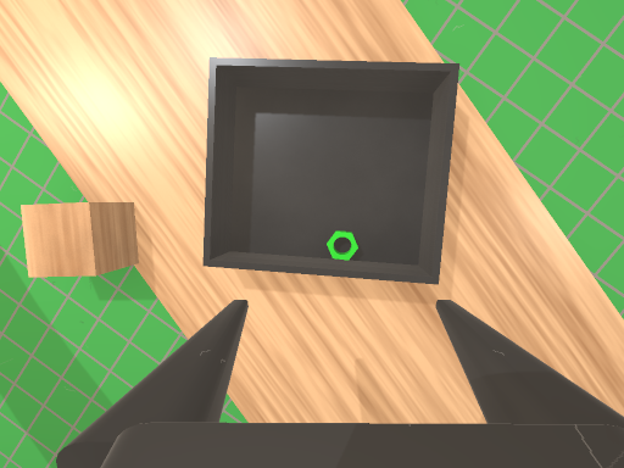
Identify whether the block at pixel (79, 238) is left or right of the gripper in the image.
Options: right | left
left

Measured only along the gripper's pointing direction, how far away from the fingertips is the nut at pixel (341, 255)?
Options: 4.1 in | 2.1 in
4.1 in

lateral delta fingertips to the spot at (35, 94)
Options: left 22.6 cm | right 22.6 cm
left 22.6 cm

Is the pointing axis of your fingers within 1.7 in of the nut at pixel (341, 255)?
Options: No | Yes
Yes

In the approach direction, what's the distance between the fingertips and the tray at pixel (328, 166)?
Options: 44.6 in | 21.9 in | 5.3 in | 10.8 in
5.3 in

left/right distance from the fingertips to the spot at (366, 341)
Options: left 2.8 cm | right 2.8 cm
right 2.8 cm

